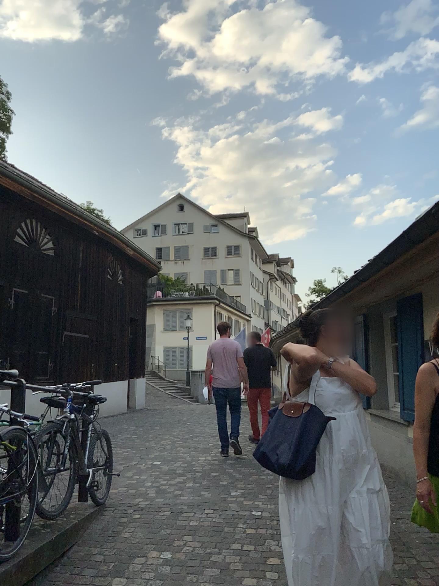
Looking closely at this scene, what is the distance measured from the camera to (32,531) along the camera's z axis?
3.16 metres

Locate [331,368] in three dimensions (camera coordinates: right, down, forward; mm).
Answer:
(546, 379, 2400)

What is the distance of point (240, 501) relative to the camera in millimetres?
4527

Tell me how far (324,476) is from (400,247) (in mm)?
2537

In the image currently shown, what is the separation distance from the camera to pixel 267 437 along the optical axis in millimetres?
2408

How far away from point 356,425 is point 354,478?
244 millimetres

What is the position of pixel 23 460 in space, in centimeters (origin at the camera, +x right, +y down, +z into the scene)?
(-121, 103, 298)

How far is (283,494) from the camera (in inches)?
91.5

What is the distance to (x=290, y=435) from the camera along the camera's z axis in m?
2.30

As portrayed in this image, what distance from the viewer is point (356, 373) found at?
2418 millimetres

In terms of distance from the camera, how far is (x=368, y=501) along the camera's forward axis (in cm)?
230

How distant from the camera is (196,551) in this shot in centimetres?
352

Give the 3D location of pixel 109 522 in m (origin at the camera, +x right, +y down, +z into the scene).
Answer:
(-0.91, 1.90, 4.04)

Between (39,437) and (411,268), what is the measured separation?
3487 mm

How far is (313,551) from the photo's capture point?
7.32ft
